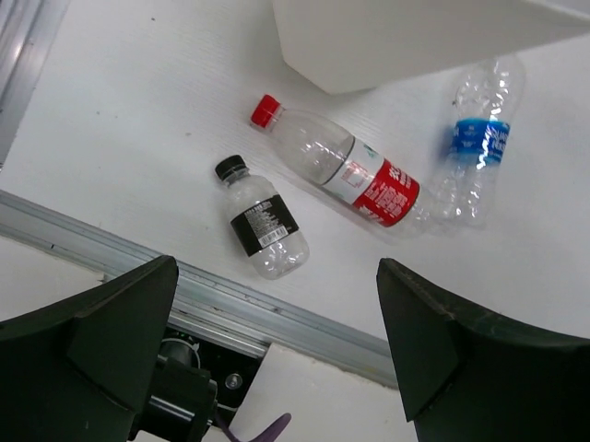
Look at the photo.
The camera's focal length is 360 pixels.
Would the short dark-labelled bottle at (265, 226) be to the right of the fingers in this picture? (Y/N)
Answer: N
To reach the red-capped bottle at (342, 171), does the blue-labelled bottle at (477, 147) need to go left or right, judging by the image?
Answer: left
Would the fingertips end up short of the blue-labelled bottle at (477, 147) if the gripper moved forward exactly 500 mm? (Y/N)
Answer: N
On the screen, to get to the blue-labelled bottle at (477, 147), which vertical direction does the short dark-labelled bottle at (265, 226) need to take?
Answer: up
